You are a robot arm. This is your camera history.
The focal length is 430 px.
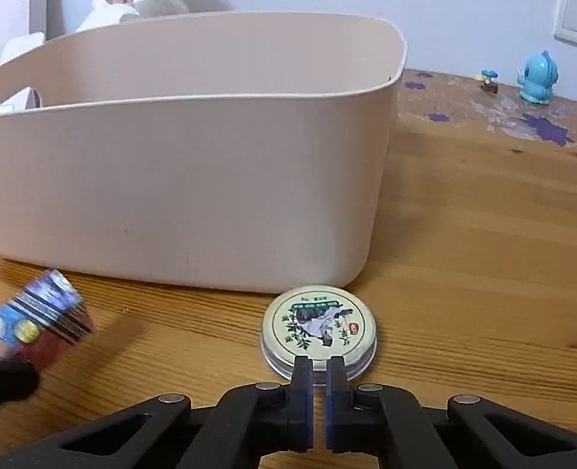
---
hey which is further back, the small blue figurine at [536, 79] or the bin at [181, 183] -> The small blue figurine.
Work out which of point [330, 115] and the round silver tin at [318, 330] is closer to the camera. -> Point [330, 115].
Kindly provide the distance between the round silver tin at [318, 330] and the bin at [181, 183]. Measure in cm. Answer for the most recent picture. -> About 8.5 centimetres.
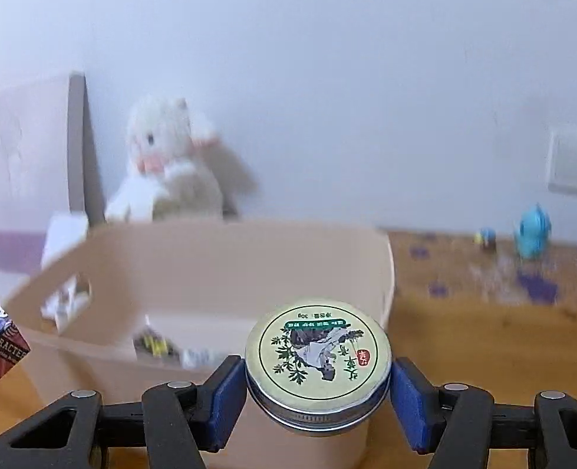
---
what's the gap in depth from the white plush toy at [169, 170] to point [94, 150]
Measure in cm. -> About 17.6 centimetres.
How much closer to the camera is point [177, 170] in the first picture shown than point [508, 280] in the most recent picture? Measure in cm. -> 32.7 centimetres.
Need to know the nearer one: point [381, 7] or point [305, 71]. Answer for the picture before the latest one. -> Point [305, 71].
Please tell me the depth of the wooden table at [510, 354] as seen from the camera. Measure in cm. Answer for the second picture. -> About 38.2 centimetres.
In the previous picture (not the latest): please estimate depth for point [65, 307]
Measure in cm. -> About 17.4 centimetres.
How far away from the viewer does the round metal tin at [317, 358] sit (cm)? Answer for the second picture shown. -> About 12.7 centimetres.
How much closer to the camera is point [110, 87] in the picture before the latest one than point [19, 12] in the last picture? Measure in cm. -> 34.9 centimetres.
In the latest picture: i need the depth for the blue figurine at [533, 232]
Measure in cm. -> About 54.2 centimetres.
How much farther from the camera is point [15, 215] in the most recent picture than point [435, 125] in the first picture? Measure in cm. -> 36.8 centimetres.
